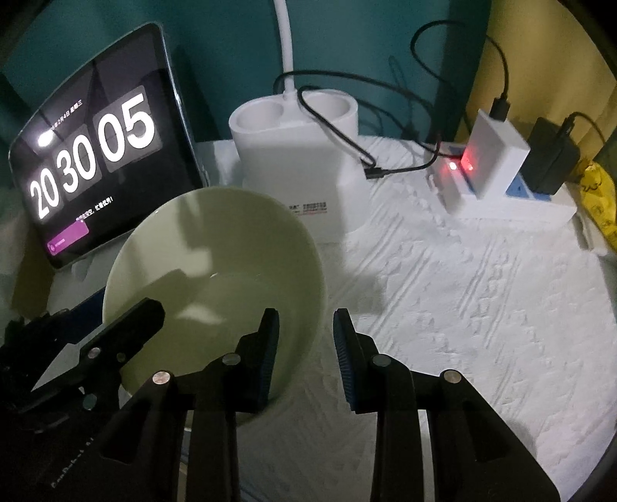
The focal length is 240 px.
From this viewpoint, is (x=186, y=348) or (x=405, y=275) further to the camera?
(x=405, y=275)

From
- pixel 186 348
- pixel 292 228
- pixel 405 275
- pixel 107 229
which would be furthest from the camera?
pixel 107 229

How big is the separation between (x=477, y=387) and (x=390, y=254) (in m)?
0.117

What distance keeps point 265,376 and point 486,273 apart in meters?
0.168

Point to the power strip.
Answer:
[512, 193]

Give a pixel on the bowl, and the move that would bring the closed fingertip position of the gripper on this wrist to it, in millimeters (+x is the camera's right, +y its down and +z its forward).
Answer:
(215,270), offset (-61, -24, 21)

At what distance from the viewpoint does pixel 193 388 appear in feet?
0.215

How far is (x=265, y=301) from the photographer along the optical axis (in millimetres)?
144

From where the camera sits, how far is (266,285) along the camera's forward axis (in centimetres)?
14.7

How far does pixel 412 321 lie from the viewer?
5.40 inches

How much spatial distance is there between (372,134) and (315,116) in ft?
0.355

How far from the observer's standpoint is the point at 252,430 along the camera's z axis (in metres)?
0.116

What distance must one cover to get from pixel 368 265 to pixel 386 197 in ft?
0.203

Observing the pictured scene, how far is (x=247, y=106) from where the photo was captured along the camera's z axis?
14.8 centimetres

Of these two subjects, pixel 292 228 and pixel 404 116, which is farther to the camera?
pixel 404 116

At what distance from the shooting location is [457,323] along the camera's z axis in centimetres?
13.1

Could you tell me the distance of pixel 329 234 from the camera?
0.554 feet

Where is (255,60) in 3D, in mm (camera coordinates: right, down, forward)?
(-38, -148, 137)

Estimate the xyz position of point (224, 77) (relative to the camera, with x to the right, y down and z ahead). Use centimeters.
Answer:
(-6.8, -14.7, 15.2)
